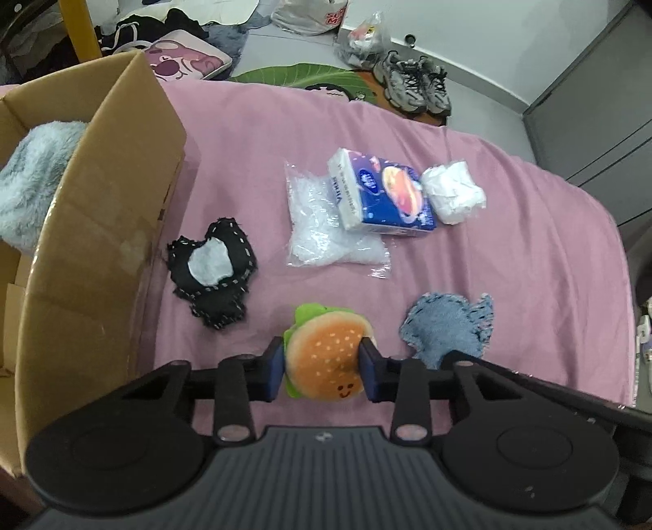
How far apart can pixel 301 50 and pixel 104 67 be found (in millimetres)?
1011

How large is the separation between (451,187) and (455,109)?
99.9 centimetres

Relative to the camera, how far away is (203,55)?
2.226 ft

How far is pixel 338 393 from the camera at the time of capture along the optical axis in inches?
5.15

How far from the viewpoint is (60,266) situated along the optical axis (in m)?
0.080

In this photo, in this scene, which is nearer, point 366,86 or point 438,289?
point 438,289

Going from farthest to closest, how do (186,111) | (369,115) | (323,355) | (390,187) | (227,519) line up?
(369,115), (186,111), (390,187), (323,355), (227,519)

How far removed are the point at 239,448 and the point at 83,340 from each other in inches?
3.49

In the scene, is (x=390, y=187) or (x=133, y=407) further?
(x=390, y=187)

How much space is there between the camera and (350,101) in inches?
9.35

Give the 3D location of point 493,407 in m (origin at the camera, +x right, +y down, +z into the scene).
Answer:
(0.044, 0.034, 0.063)

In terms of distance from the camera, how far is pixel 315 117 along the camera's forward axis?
223 millimetres

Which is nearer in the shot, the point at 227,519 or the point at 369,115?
the point at 227,519

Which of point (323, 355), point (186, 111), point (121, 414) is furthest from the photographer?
point (186, 111)

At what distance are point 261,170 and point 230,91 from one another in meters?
0.091

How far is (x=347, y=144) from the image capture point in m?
0.221

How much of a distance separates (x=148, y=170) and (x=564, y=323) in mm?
333

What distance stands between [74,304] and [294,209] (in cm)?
13.4

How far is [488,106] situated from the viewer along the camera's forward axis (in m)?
0.989

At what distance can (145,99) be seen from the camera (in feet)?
0.369

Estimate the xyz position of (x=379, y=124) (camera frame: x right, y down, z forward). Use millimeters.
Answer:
(48, -125, 231)

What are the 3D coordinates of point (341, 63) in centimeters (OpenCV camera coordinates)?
(6.5, -72.2, 86.6)

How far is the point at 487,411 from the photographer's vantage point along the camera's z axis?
62 millimetres
